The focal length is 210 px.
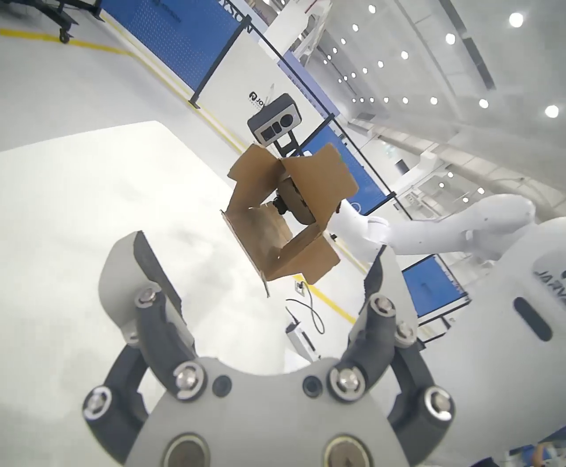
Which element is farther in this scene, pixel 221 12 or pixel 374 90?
pixel 374 90

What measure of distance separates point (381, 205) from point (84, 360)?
3.604m

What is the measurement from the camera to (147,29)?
90.76 inches

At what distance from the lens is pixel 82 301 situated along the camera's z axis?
248 mm

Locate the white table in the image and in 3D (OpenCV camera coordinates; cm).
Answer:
(66, 221), at (-29.0, -2.3, 28.6)

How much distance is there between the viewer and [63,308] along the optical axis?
230 millimetres

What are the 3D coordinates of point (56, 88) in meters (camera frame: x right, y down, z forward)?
(-1.364, -0.951, 1.201)

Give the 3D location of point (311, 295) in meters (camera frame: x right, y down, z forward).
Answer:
(0.390, 0.547, 1.986)

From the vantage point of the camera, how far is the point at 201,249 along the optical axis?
0.458 metres

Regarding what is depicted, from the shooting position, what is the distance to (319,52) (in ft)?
17.952

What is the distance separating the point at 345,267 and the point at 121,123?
311.0cm

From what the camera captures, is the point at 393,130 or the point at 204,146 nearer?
the point at 204,146

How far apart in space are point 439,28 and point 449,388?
5.598 metres

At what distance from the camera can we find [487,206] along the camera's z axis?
42.8 centimetres

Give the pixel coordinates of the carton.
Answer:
(283, 216)

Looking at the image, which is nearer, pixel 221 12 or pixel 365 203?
pixel 221 12

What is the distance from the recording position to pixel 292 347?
138.1 centimetres

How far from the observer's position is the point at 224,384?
0.059 metres

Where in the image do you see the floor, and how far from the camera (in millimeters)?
(305, 309), 1770 millimeters

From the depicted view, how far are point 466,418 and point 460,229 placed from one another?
0.371 meters
